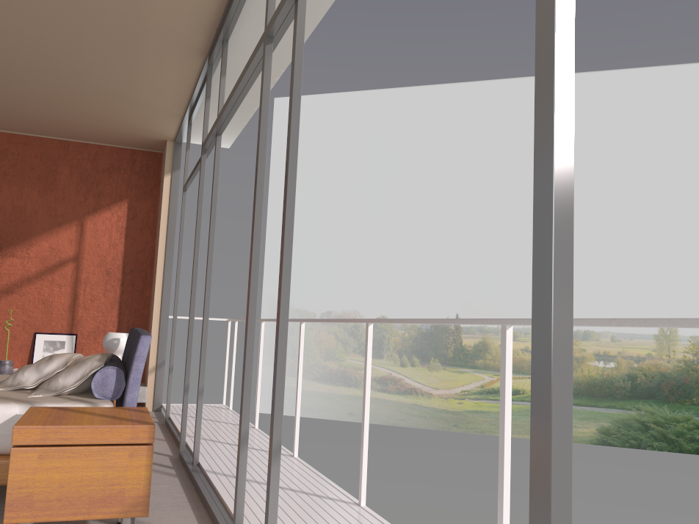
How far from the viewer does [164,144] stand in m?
7.93

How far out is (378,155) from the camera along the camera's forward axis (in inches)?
981

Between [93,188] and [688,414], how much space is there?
1950 centimetres

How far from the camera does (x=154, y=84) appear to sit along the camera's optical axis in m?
5.92

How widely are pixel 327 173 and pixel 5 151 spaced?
18.3 meters

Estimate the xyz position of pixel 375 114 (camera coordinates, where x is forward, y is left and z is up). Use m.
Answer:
(25.16, -1.01, 5.73)

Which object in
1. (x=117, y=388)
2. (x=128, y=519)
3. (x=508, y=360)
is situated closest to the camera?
(x=508, y=360)

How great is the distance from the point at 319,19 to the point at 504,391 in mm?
3159

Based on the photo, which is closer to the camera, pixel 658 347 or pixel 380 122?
pixel 658 347

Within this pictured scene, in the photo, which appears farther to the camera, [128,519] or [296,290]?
[296,290]

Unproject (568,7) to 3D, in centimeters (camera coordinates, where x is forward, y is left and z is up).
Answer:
(98, -33, 39)

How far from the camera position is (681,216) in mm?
21233

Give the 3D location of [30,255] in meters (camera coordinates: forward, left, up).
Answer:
(7.62, 3.74, 0.08)

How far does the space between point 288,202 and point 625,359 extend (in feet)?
69.4

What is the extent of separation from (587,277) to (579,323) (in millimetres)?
21263

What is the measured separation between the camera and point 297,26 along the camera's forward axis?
8.75 ft

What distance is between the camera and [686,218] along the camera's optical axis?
69.5 feet

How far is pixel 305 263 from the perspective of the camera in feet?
83.4

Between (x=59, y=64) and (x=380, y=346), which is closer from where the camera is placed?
(x=59, y=64)

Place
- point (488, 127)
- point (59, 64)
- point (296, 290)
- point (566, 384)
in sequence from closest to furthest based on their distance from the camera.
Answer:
point (566, 384)
point (59, 64)
point (488, 127)
point (296, 290)

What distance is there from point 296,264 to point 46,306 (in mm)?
17970

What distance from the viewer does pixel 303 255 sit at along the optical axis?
2548cm

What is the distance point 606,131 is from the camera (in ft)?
73.1
